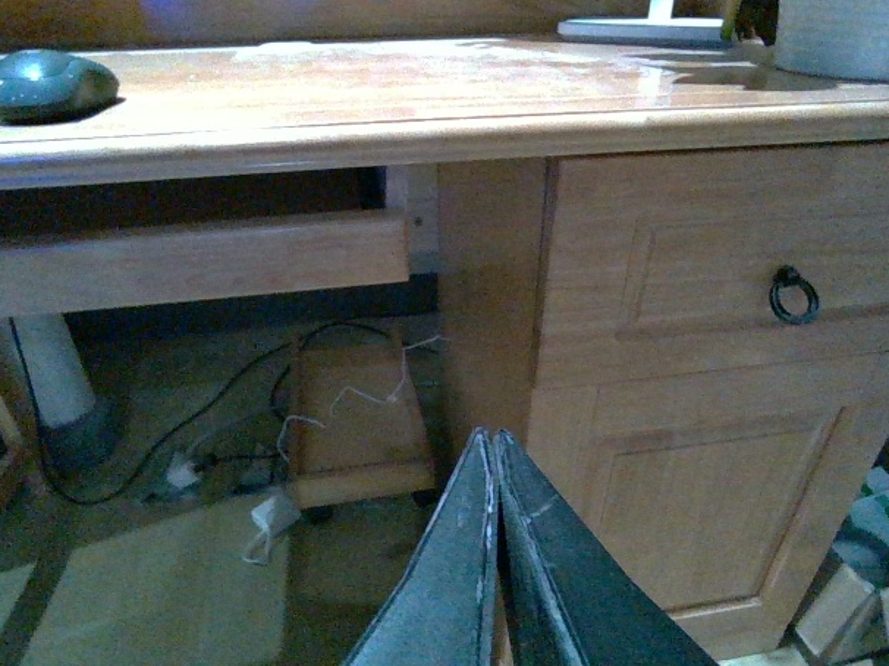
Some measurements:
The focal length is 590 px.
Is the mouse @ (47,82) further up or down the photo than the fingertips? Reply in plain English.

In the photo, the mouse @ (47,82) appears further up.

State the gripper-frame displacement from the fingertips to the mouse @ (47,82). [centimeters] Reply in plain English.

24.8 centimeters left, 1.9 centimeters up and 30.2 centimeters forward to reach the mouse @ (47,82).

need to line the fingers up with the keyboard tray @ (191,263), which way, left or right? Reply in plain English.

Should be left.

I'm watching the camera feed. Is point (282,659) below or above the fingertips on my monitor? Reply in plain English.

Point (282,659) appears below the fingertips in the image.

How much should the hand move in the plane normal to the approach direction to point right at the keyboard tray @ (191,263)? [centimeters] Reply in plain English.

The alignment correction needed for the keyboard tray @ (191,263) in gripper coordinates is 16.5 centimeters left and 8.3 centimeters down.

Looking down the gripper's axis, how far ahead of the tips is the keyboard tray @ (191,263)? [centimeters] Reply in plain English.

About 26.1 centimeters along the axis.

